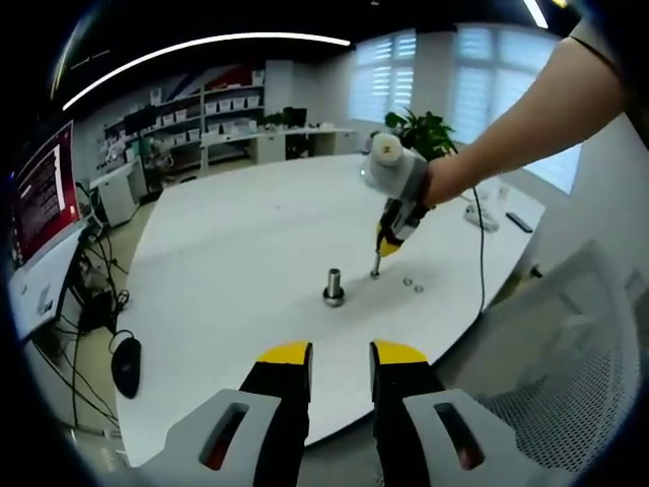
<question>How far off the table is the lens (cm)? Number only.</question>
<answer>29.1</answer>
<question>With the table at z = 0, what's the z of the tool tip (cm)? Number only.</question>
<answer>17.7</answer>
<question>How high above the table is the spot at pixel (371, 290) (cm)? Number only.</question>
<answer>0.0</answer>
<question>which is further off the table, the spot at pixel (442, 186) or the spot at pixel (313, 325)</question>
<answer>spot at pixel (442, 186)</answer>
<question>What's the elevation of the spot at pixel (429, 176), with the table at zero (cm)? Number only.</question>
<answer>22.2</answer>
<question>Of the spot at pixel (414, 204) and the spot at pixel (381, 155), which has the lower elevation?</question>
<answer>spot at pixel (414, 204)</answer>
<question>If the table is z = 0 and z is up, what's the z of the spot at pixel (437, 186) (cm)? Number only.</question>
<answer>21.3</answer>
